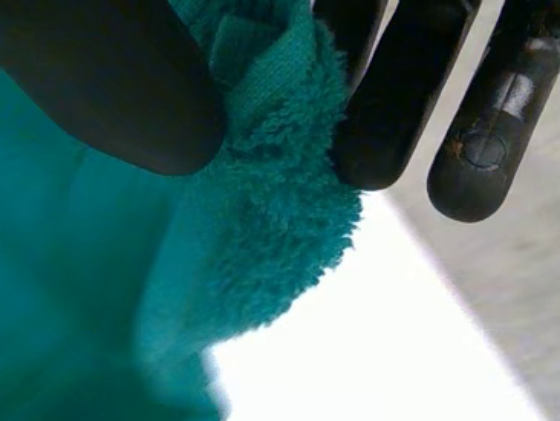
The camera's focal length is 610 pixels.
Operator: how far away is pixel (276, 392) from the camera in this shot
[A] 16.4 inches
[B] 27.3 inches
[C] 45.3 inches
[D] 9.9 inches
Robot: [A]
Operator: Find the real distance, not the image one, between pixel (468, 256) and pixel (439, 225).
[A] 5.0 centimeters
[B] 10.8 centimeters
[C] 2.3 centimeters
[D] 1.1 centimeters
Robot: [A]
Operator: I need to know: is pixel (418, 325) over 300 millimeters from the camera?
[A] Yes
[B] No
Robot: [A]
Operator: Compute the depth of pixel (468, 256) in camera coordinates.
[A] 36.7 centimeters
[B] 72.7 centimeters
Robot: [B]
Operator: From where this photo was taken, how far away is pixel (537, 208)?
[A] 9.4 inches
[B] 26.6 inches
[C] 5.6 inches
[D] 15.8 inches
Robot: [B]
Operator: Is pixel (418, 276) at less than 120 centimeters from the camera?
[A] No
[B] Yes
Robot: [B]
